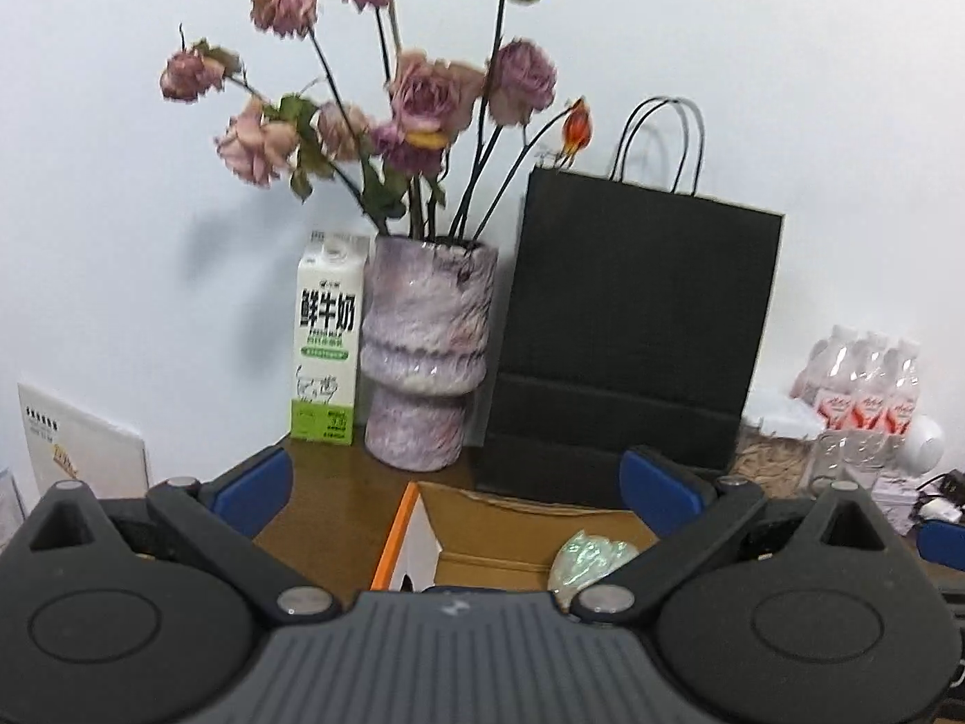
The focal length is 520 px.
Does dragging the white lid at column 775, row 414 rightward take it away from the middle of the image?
Yes
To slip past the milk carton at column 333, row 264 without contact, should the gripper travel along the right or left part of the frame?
Right
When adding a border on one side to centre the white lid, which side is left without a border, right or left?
Left
